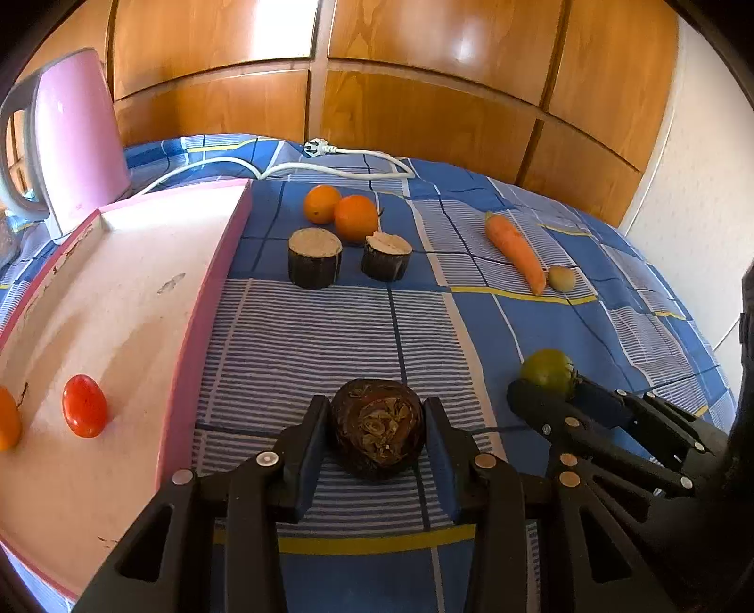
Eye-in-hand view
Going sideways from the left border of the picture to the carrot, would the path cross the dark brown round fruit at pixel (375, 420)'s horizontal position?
yes
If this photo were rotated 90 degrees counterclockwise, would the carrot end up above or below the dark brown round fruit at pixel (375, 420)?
above
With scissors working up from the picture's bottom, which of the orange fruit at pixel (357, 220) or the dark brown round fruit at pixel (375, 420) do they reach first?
the dark brown round fruit
